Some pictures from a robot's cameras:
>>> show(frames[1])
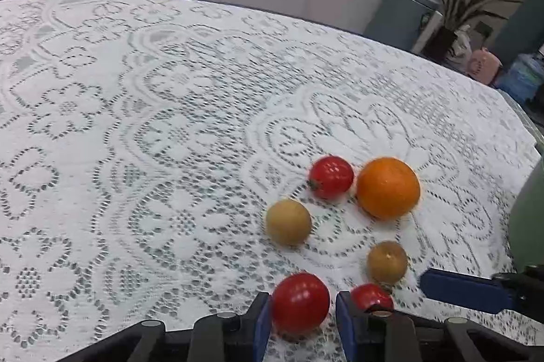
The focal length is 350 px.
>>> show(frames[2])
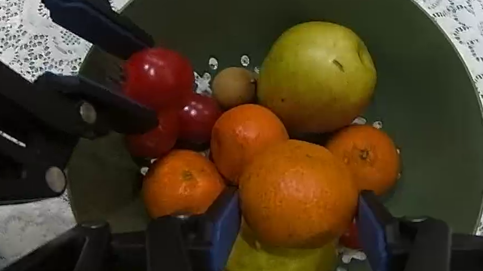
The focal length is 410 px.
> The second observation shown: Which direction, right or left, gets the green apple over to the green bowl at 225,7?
left
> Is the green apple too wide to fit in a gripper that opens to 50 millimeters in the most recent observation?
yes
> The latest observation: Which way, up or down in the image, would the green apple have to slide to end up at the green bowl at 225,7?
up
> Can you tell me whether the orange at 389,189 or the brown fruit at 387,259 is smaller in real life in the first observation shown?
brown fruit
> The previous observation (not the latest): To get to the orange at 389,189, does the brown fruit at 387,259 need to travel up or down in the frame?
up
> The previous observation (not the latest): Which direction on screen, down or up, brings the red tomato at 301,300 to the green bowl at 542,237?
up
